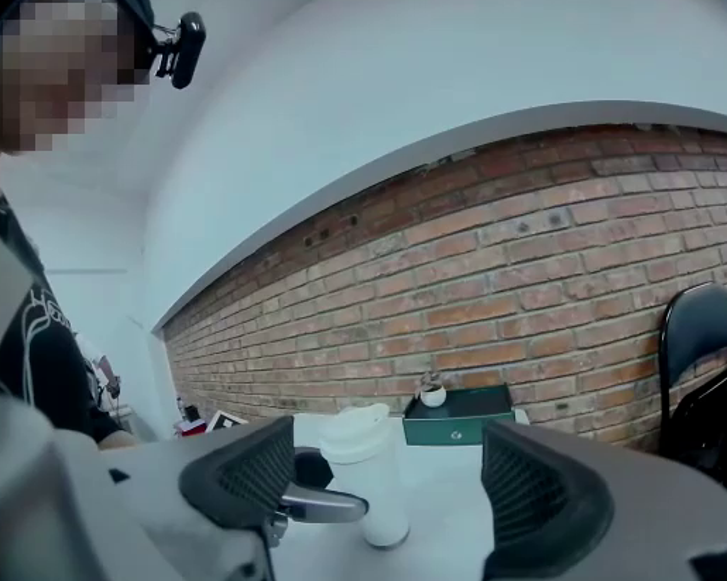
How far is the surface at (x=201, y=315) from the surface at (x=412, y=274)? 53.9 in
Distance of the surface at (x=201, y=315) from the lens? 47.9 in
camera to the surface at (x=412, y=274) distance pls 22.1 in
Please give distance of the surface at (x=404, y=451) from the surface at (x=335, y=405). 13.6 in
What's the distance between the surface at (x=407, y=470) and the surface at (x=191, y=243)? 52.9 in
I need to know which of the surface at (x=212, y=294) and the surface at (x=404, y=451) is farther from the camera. the surface at (x=212, y=294)
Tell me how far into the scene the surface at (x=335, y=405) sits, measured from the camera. 26.4 in
